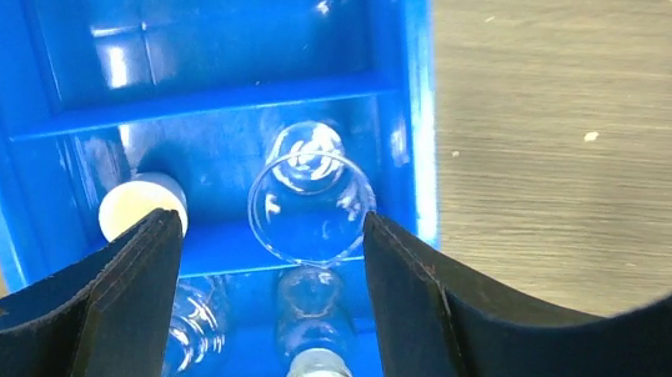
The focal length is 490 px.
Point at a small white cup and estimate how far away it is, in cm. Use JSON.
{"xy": [149, 191], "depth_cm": 25.6}
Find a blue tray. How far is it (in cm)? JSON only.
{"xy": [121, 16], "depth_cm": 26.5}
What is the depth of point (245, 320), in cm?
32.4
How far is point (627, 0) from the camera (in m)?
0.265
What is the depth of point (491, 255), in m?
0.314
